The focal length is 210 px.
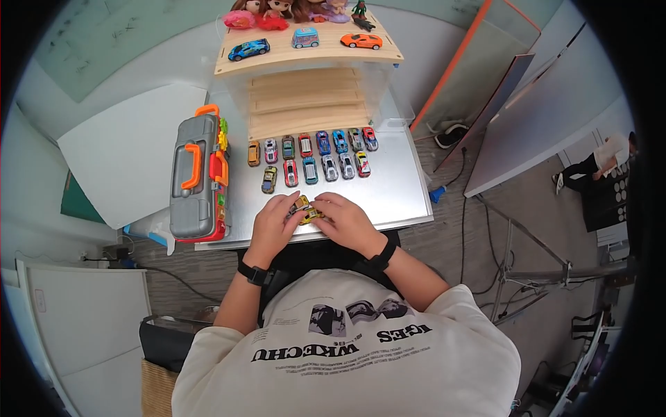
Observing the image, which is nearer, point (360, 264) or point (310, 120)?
point (360, 264)

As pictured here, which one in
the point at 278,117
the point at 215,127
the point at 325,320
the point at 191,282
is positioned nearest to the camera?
the point at 325,320

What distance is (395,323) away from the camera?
23.5 centimetres

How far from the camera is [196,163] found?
0.347 meters

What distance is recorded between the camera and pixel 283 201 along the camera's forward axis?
423 mm

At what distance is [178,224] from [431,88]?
122.7cm

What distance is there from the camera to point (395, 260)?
0.385m

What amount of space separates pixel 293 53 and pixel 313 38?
43 millimetres

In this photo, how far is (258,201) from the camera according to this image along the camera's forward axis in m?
0.481

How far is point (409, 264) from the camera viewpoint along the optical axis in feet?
1.235

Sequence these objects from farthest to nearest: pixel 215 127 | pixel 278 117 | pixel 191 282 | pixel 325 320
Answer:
pixel 191 282 > pixel 278 117 > pixel 215 127 > pixel 325 320

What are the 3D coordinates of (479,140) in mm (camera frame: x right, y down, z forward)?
(1383, -592, 1385)

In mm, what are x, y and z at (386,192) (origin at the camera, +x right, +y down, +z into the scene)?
(161, -39, 493)

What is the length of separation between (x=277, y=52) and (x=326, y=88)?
0.757 ft

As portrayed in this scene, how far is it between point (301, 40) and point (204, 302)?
1.308 m

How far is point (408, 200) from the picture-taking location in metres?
0.490

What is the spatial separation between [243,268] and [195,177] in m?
0.205

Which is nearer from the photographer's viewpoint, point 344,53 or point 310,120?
point 344,53

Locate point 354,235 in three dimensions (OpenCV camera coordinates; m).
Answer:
(0.064, 0.049, 0.388)

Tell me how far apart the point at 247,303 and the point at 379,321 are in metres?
0.261

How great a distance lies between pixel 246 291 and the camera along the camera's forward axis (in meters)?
0.382

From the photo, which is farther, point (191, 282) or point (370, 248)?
point (191, 282)

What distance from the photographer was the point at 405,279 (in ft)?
1.205
